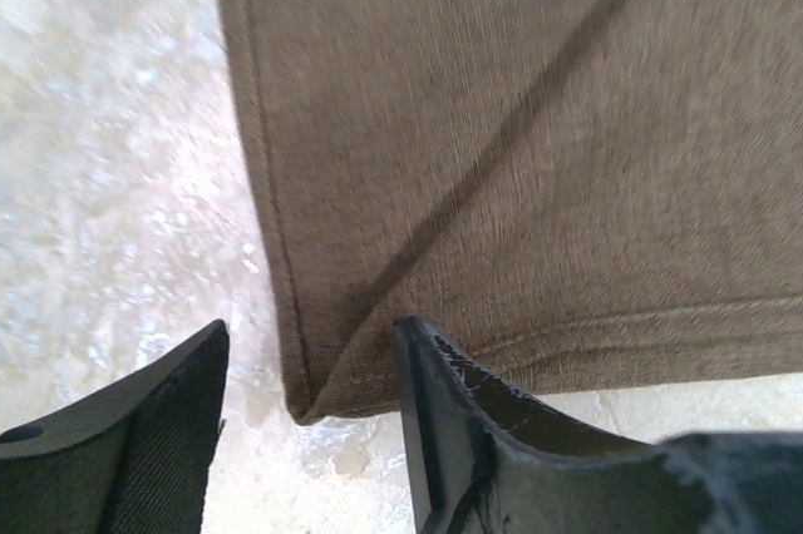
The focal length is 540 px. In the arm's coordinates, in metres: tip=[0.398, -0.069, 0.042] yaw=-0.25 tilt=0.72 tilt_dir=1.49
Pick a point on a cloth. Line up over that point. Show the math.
Cloth: at (556, 113)
Where the gripper would land: (335, 306)
Offset right in the picture ≈ 0.066 m
Offset up in the picture ≈ 0.060 m
Picture right, in the arm's axes = (cos(yaw), sin(yaw)) = (cos(-0.25), sin(-0.25)) = (0.969, -0.247)
Picture up, in the arm's axes = (-sin(yaw), cos(yaw)) = (0.247, 0.969)
Move = offset right * picture right + offset up * picture up = 0.066 * (0.969, -0.247) + 0.060 * (0.247, 0.969) = (0.079, 0.042) m
Target = tip + move = (0.398, -0.069) + (0.079, 0.042) = (0.477, -0.027) m
Length of the move = sqrt(0.079^2 + 0.042^2) = 0.089 m
Lined up before moving (within 0.02 m)? 0.089 >= 0.02, so no
